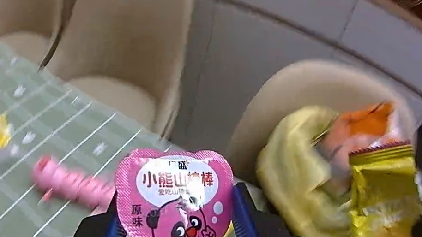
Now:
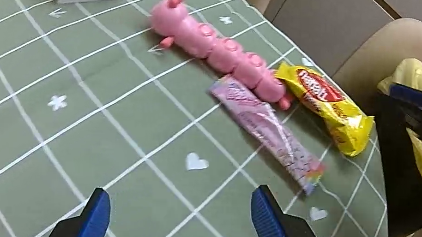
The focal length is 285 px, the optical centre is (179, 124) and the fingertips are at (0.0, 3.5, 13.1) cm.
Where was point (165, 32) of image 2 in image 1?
[45, 187]
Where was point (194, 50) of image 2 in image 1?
[67, 195]
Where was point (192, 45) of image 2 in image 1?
[65, 192]
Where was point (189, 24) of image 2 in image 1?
[60, 175]
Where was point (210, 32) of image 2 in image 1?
[76, 177]
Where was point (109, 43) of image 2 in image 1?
[12, 203]
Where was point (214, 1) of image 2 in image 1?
[90, 131]
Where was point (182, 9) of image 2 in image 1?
[52, 166]
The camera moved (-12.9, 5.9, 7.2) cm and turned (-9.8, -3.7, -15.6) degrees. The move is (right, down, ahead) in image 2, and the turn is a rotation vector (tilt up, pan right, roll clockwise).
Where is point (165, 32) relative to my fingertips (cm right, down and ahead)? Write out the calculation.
In image 1: (45, 187)
Lens distortion: too large to triangulate
Depth ≈ 23.3 cm
Right of the camera ≈ -1.1 cm
Down from the camera ≈ -7.8 cm
From the fingertips = (right, down, depth) - fingertips = (-1.1, -7.8, 23.3) - (0.0, 3.5, 13.1) = (-1.1, -11.3, 10.2) cm
Between the fingers? no
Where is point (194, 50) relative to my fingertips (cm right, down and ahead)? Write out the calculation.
In image 1: (67, 195)
Lens distortion: too large to triangulate
Depth ≈ 23.7 cm
Right of the camera ≈ 1.3 cm
Down from the camera ≈ -6.4 cm
From the fingertips = (right, down, depth) - fingertips = (1.3, -6.4, 23.7) - (0.0, 3.5, 13.1) = (1.3, -9.9, 10.6) cm
Between the fingers? no
